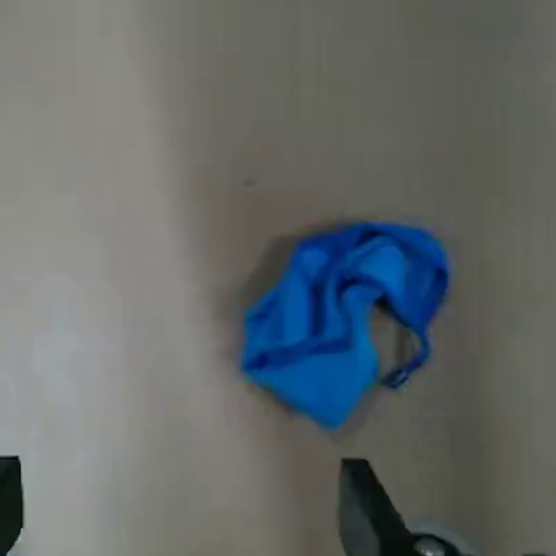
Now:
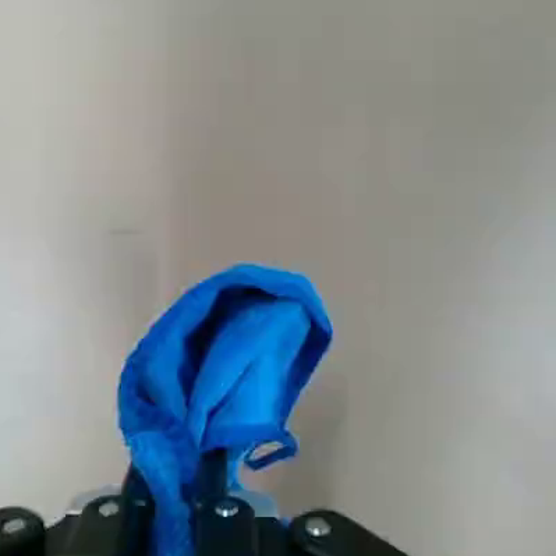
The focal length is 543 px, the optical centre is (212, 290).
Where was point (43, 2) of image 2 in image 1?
[139, 30]
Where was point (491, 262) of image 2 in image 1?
[517, 143]
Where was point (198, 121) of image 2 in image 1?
[274, 91]
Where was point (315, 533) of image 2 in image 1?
on the gripper
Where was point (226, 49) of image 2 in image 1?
[283, 31]
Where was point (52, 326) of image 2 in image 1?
[199, 273]
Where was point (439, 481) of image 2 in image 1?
[514, 320]
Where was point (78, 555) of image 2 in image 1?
on the gripper
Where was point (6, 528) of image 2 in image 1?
on the gripper
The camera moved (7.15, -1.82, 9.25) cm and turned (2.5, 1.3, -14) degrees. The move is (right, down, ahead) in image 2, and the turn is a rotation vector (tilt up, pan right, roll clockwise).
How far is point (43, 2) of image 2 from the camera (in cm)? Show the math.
Match in image 1: (139, 30)
Lens distortion: small
Without the rotation = (139, 30) rotated by (-2.5, -1.3, 14) degrees = (189, 47)
Disparity in x = 189 - 43 = 146 px
Pixels from centre = 189 - 212 = -23 px
Depth = (focal length · move right - pixels from centre · move ahead) / disparity = (543 · 7.15 - (-23) · 9.25) / 146 = (3882.45 - (-212.75)) / 146 = 4095.2 / 146 = 28.0 cm
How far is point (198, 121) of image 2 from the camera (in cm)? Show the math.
Match in image 1: (274, 91)
Lens distortion: small
Without the rotation = (274, 91) rotated by (-2.5, -1.3, 14) degrees = (303, 137)
Disparity in x = 303 - 198 = 105 px
Pixels from centre = 303 - 212 = 91 px
Depth = (focal length · move right - pixels from centre · move ahead) / disparity = (543 · 7.15 - 91 · 9.25) / 105 = (3882.45 - 841.75) / 105 = 3040.7 / 105 = 29.0 cm
